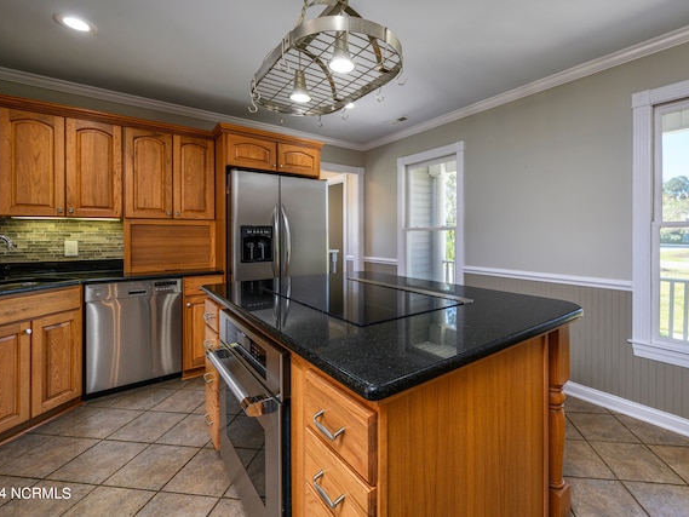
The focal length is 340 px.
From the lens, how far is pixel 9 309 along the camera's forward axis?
6.60 feet

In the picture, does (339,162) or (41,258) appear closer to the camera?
(41,258)

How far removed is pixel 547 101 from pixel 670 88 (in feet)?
2.55

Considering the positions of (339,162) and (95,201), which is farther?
(339,162)

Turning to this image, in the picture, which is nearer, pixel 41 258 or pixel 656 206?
pixel 656 206

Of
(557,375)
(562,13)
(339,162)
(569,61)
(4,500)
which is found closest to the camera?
(557,375)

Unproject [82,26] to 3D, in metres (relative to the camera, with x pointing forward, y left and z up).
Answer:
(2.03, 1.56, 1.38)

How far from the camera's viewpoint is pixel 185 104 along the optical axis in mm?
3205

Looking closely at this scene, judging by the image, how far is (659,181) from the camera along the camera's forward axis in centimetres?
220

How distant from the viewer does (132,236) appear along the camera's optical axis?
3024 mm

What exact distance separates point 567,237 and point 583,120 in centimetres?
89

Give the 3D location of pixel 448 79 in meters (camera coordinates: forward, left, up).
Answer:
(2.74, -0.85, 1.46)

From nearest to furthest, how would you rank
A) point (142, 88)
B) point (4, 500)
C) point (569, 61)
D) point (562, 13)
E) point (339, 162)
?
point (4, 500), point (562, 13), point (569, 61), point (142, 88), point (339, 162)

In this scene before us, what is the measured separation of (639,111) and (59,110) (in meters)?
4.11

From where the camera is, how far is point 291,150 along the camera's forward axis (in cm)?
341

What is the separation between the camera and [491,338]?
35.7 inches

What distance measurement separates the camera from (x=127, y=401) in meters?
2.54

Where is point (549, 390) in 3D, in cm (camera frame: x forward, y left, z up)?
(123, -76, -49)

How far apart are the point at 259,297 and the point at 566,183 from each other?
2.52 metres

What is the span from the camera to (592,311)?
2489mm

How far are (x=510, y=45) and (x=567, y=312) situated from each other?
1976mm

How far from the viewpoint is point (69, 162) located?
8.54 feet

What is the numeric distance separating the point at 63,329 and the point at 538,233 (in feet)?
12.0
